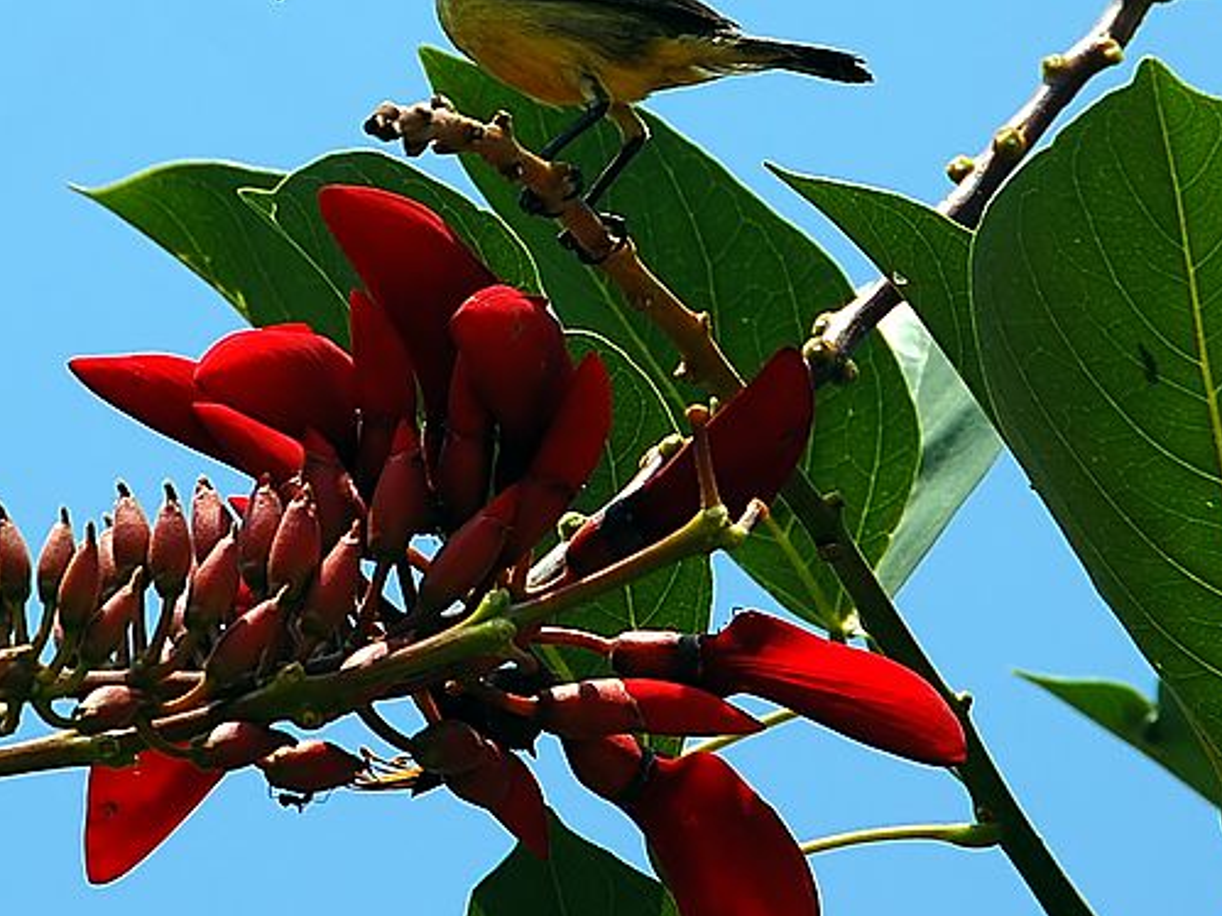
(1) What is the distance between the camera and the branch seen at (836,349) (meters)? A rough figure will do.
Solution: 0.75 metres.
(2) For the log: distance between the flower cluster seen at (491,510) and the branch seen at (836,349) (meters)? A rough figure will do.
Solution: 0.12 metres.
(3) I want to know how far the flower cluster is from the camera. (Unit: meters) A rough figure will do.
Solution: 0.67 metres.
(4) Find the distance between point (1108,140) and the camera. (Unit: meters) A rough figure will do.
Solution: 0.73 metres.
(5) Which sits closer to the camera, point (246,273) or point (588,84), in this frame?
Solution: Point (246,273).
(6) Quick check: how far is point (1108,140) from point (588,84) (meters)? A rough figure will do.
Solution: 0.30 metres.
